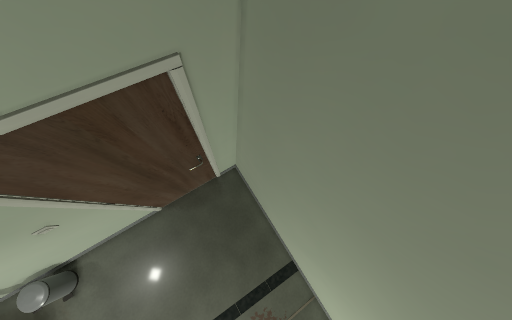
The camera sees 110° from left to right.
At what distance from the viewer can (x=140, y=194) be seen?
1543mm

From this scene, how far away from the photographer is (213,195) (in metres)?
2.477

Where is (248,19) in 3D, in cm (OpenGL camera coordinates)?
(-2.5, 46.8, -60.6)

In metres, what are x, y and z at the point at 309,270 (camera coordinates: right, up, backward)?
(0.539, -1.113, -1.830)

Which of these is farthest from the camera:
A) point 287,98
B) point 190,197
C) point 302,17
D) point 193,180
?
point 190,197

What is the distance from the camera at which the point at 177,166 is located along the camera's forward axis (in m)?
1.467

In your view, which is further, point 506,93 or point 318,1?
point 318,1

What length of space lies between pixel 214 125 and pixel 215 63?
0.503 meters

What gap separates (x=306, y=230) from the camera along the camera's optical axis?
1236mm

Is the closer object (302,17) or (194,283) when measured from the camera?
(302,17)

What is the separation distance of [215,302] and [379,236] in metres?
2.286

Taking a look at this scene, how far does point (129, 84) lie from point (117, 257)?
2.417m

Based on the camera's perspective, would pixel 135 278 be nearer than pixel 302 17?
No

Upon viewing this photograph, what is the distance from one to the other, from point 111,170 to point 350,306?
5.713 feet

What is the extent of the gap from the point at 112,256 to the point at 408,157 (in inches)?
114.76

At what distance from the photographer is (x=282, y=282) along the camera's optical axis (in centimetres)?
228.0

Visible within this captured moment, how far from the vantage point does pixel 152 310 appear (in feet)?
6.724

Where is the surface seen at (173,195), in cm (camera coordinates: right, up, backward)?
(-97.7, -42.0, -215.1)

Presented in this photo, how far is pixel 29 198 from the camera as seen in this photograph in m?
0.824

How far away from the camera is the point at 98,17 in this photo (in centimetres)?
42.9

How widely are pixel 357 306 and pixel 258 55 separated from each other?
1.493m

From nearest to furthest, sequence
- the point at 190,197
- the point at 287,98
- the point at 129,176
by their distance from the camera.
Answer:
the point at 287,98
the point at 129,176
the point at 190,197

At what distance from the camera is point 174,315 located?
6.759ft
